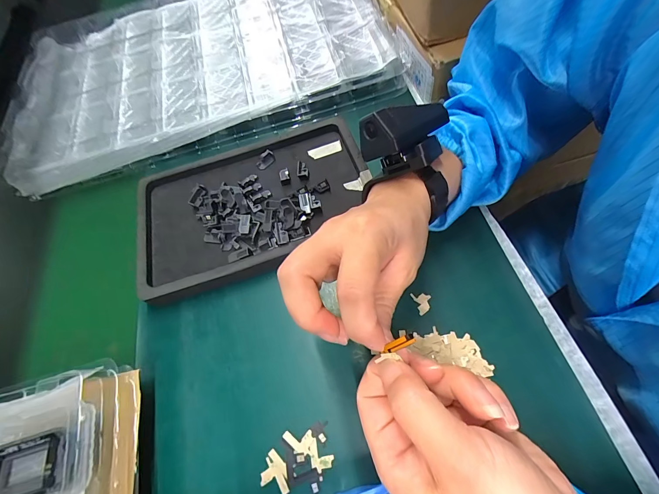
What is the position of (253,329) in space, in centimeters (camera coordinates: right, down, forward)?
(-6.8, 7.4, 28.4)

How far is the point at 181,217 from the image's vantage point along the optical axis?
0.336 metres

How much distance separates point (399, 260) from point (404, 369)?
61 millimetres

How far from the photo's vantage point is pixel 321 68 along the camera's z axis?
1.309 ft

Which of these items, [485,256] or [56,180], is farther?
[56,180]

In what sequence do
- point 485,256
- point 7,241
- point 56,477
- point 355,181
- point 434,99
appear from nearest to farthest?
1. point 56,477
2. point 485,256
3. point 355,181
4. point 434,99
5. point 7,241

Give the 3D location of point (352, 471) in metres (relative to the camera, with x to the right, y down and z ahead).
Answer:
(0.017, 0.162, 0.227)

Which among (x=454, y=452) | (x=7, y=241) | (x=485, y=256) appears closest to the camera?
(x=454, y=452)

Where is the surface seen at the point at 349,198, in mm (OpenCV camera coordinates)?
(22, -52, 333)

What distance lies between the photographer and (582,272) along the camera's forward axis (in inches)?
9.38

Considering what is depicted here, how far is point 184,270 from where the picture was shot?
308 millimetres

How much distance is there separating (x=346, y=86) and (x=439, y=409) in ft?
1.187

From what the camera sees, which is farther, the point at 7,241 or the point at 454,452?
the point at 7,241

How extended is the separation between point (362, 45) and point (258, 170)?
0.221 meters

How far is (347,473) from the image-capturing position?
0.743ft

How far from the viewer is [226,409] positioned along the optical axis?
0.838 feet

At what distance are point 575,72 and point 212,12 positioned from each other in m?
0.472

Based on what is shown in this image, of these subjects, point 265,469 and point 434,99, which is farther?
point 434,99

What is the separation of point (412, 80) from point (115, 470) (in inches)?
18.93

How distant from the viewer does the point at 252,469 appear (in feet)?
0.774

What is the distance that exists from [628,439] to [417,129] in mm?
255

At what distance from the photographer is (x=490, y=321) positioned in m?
0.261

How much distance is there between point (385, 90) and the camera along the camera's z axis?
1.292 ft
